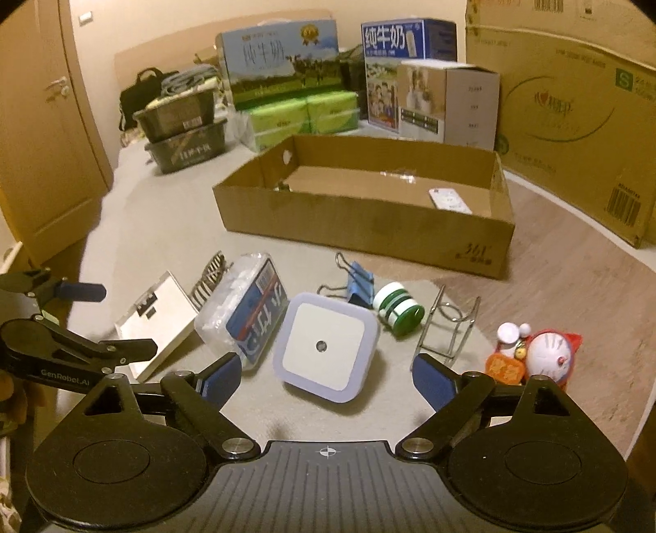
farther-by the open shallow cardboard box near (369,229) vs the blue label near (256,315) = 70 mm
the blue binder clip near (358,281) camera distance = 270 mm
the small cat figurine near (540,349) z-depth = 174 mm
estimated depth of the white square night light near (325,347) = 196 mm
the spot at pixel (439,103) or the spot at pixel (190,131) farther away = the spot at pixel (190,131)
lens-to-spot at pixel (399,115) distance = 502 mm
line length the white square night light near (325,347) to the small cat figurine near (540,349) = 153 mm
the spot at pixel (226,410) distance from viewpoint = 206 mm
